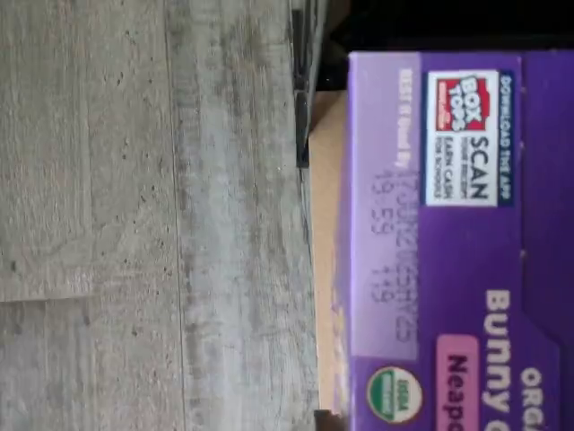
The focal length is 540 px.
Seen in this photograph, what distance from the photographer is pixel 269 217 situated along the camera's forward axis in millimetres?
373

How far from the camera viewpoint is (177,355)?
0.365 metres

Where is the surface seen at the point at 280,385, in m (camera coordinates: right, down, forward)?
(-0.010, 0.108, 0.367)

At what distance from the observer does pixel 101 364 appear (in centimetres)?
36.4

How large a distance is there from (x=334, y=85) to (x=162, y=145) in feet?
0.447

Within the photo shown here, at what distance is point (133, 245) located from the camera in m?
0.369

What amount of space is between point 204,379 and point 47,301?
11.7 cm

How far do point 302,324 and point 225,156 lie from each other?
127 mm

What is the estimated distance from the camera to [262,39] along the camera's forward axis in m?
0.379

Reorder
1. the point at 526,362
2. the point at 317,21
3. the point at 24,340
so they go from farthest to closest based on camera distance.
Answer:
1. the point at 24,340
2. the point at 317,21
3. the point at 526,362

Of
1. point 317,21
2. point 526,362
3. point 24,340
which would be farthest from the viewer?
point 24,340

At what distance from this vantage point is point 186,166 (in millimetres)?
373

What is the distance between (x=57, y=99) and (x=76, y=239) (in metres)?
0.097

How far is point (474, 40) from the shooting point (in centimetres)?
24.5

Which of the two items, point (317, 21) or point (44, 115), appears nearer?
point (317, 21)

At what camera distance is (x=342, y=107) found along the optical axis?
0.302 m

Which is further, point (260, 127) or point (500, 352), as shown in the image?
point (260, 127)

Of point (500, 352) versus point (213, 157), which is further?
point (213, 157)

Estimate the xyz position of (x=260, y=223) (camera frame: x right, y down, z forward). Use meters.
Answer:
(-0.024, -0.001, 0.372)

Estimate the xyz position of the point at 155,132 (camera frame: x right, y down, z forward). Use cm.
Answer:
(-9.6, -6.4, 37.3)

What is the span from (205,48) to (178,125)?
5.7 centimetres

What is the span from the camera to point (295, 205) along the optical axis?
1.227ft

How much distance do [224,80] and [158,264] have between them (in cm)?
13.5
